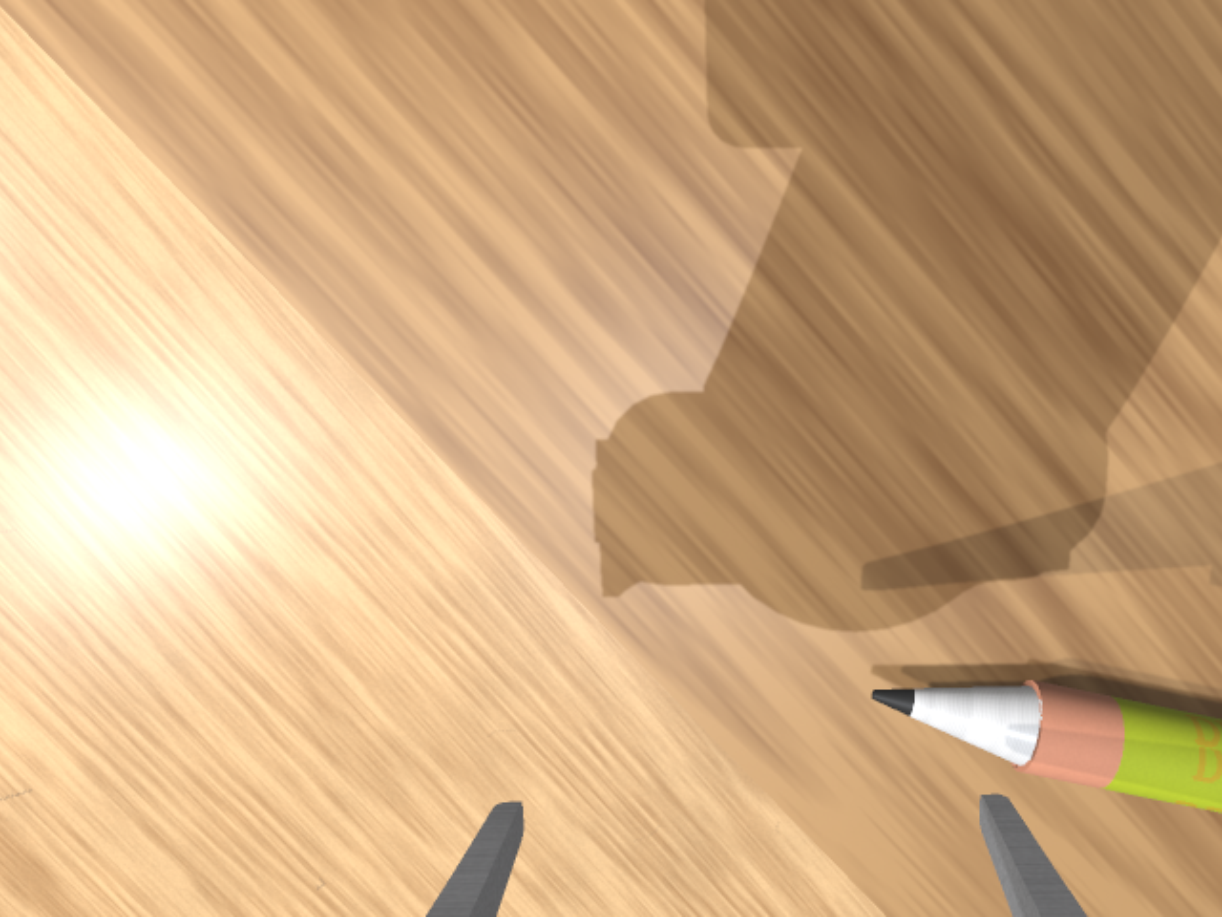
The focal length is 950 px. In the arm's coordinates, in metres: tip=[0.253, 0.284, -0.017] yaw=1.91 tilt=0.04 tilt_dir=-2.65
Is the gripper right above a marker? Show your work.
Marker: pixel (1156, 753)
Going straight down, the gripper lands at: (750, 633)
Gap right in the picture ~ 0.081 m
Gap up in the picture ~ -0.019 m
Picture right, in the arm's axes = (cos(yaw), sin(yaw)) = (cos(1.91), sin(1.91)) = (-0.333, 0.943)
Picture up, in the arm's axes = (-sin(yaw), cos(yaw)) = (-0.943, -0.333)
Move = gap right * picture right + gap up * picture up = 0.081 * (-0.333, 0.943) + (-0.019) * (-0.943, -0.333) = (-0.009, 0.083) m
New position = tip + move = (0.253, 0.284) + (-0.009, 0.083) = (0.244, 0.367) m
Length of the move = sqrt((-0.009)**2 + 0.083**2) = 0.083 m
Lined up (within 0.02 m)? 0.083 >= 0.02, so no
